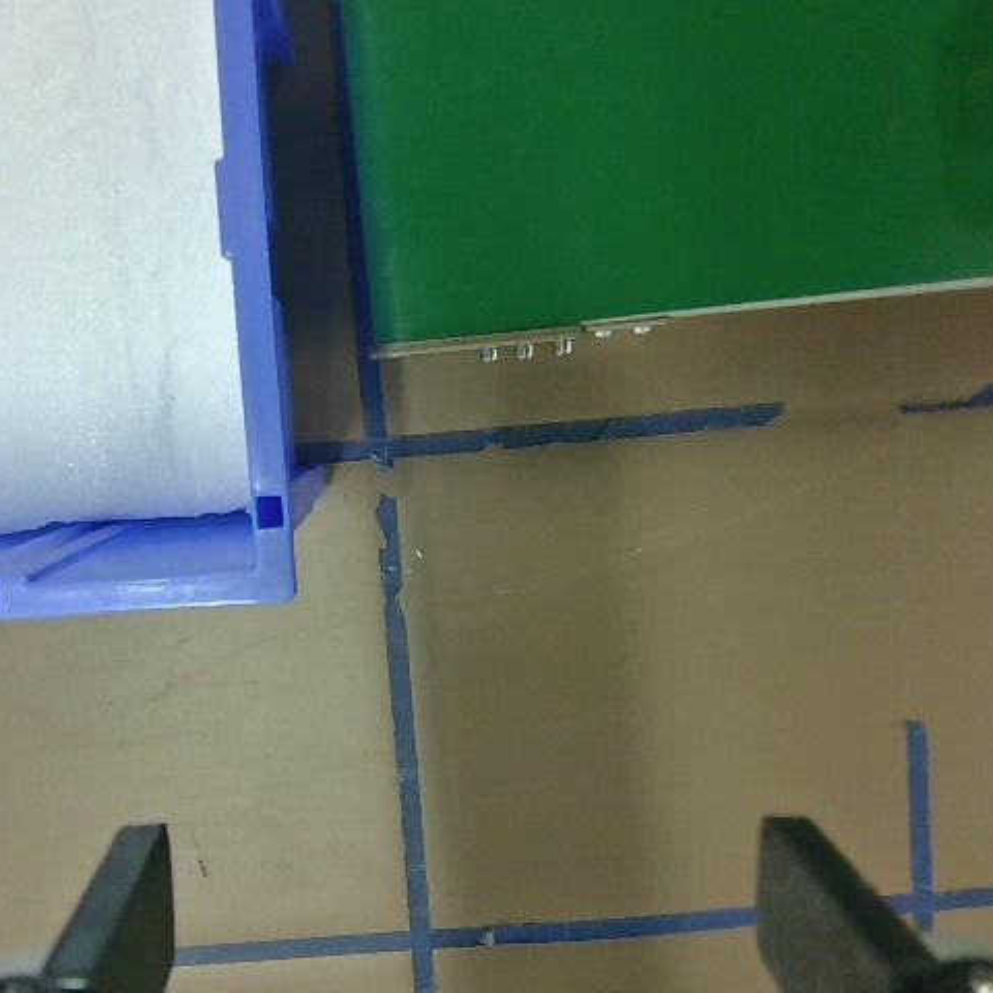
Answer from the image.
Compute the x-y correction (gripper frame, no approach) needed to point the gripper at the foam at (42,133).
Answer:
left: 0.155 m; up: 0.182 m
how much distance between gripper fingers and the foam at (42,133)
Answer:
0.352 m
